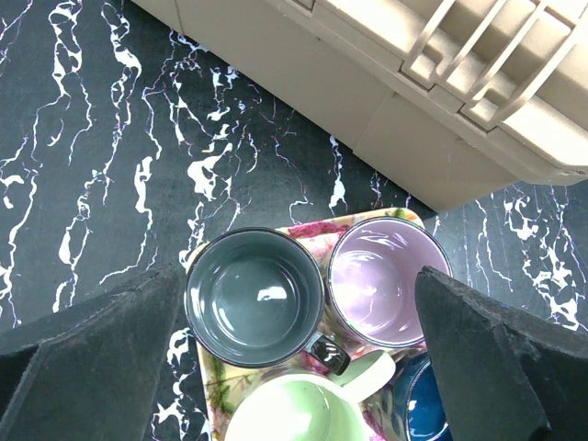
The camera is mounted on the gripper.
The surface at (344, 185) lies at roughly 15 in from the camera.
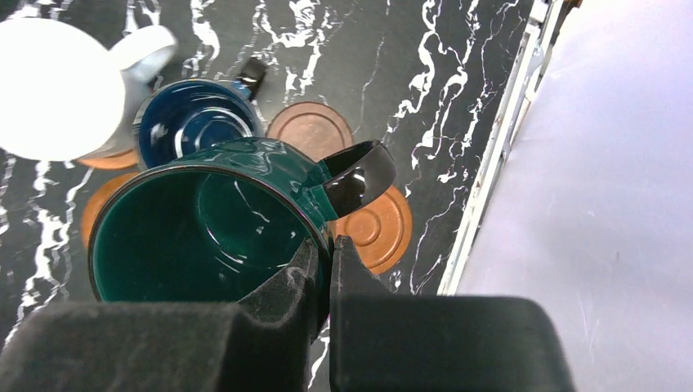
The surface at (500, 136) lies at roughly 17 in from the camera.
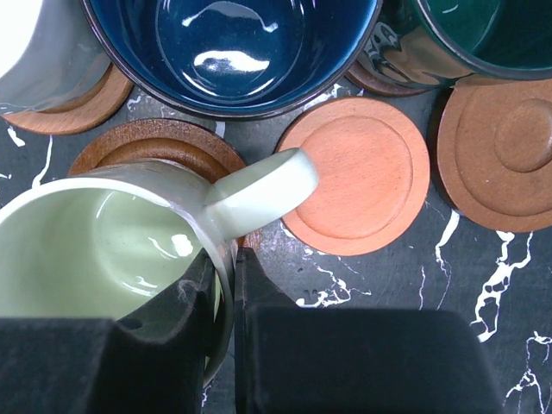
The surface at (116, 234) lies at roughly 6 in from the camera.
